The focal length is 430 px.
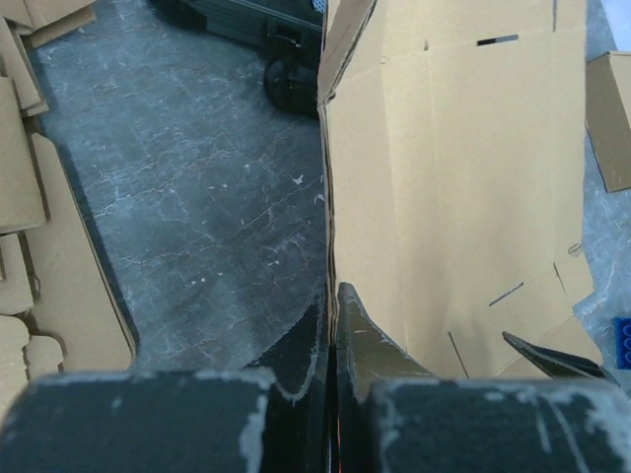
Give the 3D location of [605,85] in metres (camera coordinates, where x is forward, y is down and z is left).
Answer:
(0.539, -0.201, -0.385)

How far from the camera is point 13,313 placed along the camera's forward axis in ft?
0.820

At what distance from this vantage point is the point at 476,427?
2.9 centimetres

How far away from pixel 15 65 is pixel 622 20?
2.669 ft

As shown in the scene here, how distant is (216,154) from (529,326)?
37.5cm

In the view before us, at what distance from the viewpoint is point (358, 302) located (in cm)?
12.0

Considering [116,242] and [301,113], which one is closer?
[116,242]

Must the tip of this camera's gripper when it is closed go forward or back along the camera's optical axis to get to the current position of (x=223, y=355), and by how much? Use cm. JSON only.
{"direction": "forward", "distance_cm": 17.6}

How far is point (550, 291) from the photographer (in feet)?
1.564

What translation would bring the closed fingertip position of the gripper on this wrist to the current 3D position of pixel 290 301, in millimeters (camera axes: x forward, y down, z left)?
(204, 34, 27)

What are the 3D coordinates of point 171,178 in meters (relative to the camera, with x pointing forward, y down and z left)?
(0.332, -0.044, 0.110)

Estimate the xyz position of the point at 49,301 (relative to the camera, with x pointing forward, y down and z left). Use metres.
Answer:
(0.266, 0.039, 0.161)

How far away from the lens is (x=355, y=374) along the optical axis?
7.2 centimetres

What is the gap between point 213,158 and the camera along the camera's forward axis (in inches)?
13.70

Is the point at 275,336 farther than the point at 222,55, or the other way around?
the point at 222,55

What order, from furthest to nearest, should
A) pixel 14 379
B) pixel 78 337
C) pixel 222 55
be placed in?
pixel 222 55 → pixel 78 337 → pixel 14 379

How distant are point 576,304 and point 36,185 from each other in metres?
0.546

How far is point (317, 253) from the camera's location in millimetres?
371

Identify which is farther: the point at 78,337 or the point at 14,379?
the point at 78,337

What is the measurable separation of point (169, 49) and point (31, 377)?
25.6 centimetres

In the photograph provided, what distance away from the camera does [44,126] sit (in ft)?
0.997

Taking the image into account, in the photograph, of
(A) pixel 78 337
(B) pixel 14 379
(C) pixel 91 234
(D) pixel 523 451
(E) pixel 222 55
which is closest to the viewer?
(D) pixel 523 451

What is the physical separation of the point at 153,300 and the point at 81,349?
0.188 ft

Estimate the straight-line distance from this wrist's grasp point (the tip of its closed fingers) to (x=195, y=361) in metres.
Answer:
0.205

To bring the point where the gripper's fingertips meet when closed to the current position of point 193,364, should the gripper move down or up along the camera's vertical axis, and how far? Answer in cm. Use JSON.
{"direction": "down", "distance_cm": 7.4}

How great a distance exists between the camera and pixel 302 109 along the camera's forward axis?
1.239ft

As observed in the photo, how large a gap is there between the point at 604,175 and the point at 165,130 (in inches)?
22.07
